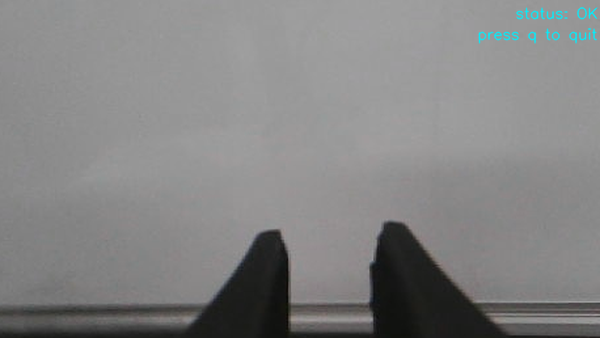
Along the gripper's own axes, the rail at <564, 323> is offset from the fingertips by 0.117m right, 0.146m down and 0.162m forward.
